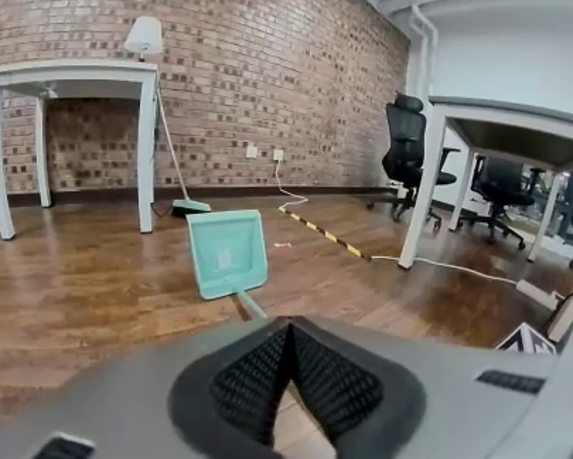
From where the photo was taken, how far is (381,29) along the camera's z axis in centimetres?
178.3

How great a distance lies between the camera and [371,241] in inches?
45.09

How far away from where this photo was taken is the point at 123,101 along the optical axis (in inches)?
38.77

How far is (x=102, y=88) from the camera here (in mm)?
675

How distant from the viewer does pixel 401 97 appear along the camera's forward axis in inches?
64.55

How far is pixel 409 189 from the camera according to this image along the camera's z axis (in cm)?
170.0

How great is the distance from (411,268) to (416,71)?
113.34 inches

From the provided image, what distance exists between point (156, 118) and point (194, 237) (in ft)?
3.606

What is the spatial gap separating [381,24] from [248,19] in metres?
1.743

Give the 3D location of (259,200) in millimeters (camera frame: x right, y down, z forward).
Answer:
(-211, -229, 1660)

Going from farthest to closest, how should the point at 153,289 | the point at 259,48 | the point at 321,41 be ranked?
the point at 321,41, the point at 259,48, the point at 153,289

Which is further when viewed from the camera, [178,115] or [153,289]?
[178,115]

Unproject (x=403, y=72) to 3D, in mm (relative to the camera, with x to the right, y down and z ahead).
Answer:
(1600, -2059, 2240)

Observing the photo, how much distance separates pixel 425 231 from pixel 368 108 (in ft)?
5.086

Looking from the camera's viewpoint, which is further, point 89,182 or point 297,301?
point 89,182

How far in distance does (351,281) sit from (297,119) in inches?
58.76

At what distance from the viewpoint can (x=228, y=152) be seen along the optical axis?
1.503 m

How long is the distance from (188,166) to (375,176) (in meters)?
2.231

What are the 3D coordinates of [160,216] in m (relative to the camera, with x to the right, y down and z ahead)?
(-0.700, -0.068, 1.078)

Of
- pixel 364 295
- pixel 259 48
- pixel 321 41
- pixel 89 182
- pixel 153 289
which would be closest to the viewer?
pixel 153 289

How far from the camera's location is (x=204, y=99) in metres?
1.260

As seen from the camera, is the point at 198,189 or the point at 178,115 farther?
the point at 198,189

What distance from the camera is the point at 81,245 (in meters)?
0.650
